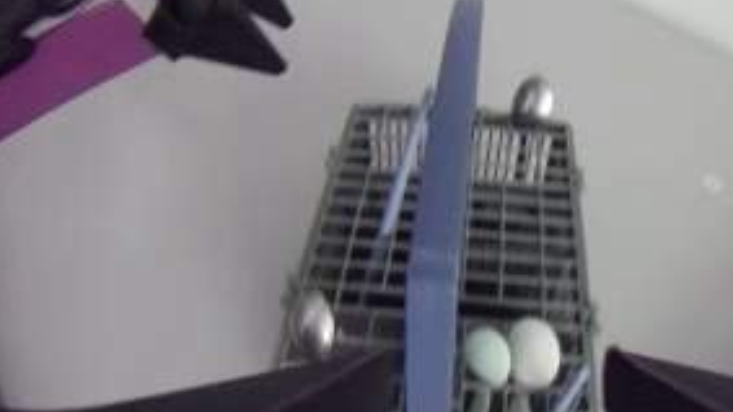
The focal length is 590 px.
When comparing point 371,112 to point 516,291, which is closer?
point 516,291

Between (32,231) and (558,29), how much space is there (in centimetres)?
65.4

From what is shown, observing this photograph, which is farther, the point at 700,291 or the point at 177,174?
the point at 177,174

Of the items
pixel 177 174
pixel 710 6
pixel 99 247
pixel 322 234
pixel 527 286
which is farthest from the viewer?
pixel 710 6

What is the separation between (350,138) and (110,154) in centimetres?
33.2

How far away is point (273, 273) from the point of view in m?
0.456

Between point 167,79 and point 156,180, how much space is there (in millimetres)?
178

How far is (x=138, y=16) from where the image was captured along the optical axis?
0.790 m

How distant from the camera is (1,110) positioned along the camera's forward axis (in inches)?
25.75

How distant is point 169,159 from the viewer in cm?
56.2

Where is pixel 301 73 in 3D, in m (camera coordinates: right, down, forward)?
(-0.076, -0.147, 0.654)

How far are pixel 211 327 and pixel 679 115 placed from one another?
1.697 ft

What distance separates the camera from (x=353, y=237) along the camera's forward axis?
0.320 metres

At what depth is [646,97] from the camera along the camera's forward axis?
598mm

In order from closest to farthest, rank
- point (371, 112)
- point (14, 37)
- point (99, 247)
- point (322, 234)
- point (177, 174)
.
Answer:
point (322, 234), point (371, 112), point (99, 247), point (177, 174), point (14, 37)

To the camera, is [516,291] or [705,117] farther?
[705,117]

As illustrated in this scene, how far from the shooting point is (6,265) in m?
0.477

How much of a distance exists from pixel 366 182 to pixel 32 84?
59.0 cm

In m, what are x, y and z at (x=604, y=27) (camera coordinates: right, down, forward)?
(0.310, -0.243, 0.715)

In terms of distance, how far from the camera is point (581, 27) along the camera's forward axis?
716 millimetres

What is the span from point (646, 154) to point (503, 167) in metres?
0.261

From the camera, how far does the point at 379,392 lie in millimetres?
117

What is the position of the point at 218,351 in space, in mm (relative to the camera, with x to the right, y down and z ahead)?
(-110, 102, 409)
